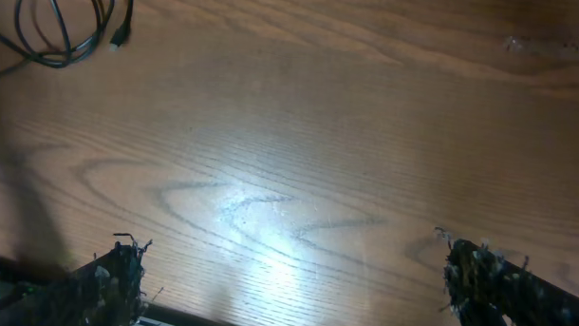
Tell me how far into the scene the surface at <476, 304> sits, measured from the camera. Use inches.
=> The camera is 3.3 inches from the surface at <476, 304>.
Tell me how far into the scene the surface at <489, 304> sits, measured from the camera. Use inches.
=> The camera is 3.2 inches from the surface at <489, 304>.
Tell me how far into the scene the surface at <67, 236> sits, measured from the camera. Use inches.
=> The camera is 16.9 inches from the surface at <67, 236>.
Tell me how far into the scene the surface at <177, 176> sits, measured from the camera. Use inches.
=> The camera is 15.6 inches from the surface at <177, 176>.
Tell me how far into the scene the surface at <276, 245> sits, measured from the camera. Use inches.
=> The camera is 15.7 inches from the surface at <276, 245>.
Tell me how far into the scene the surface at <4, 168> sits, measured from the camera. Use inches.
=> The camera is 16.5 inches from the surface at <4, 168>.
